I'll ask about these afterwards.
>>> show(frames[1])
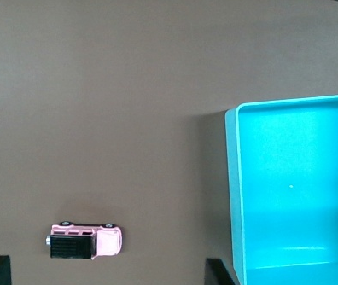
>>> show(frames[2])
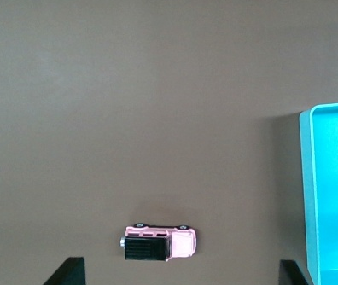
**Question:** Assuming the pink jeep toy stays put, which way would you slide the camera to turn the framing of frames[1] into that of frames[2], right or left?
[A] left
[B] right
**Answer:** [A] left

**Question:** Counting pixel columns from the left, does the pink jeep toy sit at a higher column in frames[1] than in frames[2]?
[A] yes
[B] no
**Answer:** [B] no

